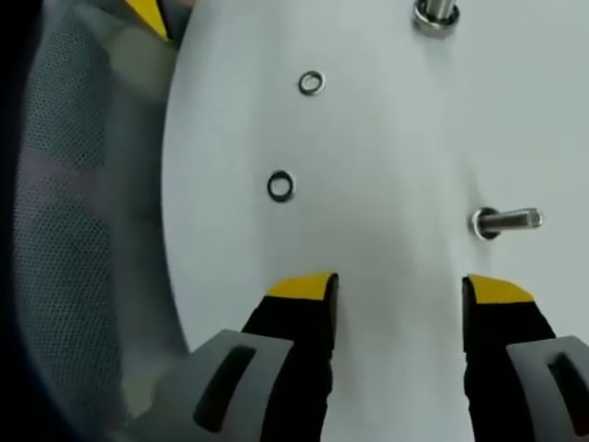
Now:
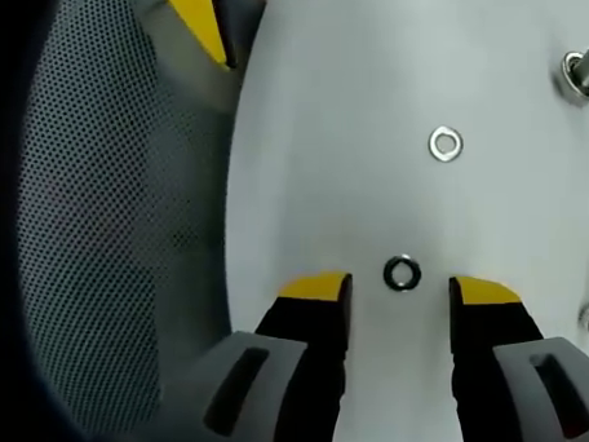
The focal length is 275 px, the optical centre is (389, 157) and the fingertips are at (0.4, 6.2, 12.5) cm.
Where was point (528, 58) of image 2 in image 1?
[391, 10]
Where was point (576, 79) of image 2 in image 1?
[430, 15]
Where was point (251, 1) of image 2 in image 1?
[182, 11]
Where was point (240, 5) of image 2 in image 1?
[176, 14]
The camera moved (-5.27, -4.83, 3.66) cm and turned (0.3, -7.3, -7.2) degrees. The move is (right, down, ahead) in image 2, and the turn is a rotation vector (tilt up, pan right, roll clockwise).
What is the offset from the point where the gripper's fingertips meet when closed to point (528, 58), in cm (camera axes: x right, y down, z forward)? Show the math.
In image 1: (391, 10)
Lens distortion: too large to triangulate
Estimated depth ~ 16.2 cm
Right of the camera ~ 9.6 cm
Down from the camera ~ -6.8 cm
From the fingertips = (right, down, depth) - fingertips = (9.6, -6.8, 16.2) - (0.4, 6.2, 12.5) = (9.2, -13.0, 3.7) cm
Would the fingertips close on that exact spot? no
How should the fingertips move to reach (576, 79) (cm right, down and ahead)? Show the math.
In image 1: (430, 15)
Lens distortion: too large to triangulate
Estimated depth ~ 13.9 cm
Right of the camera ~ 11.9 cm
Down from the camera ~ -5.0 cm
From the fingertips = (right, down, depth) - fingertips = (11.9, -5.0, 13.9) - (0.4, 6.2, 12.5) = (11.5, -11.2, 1.4) cm
Would the fingertips close on that exact spot? no
